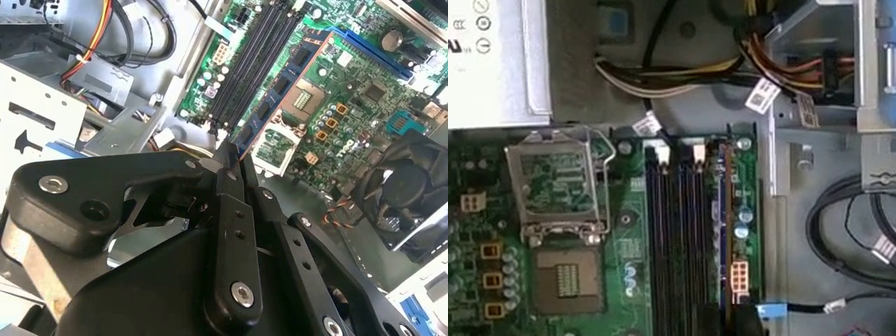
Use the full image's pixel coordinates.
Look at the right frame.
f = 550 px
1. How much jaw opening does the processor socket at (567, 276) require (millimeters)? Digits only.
41
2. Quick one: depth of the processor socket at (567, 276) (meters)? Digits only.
0.336
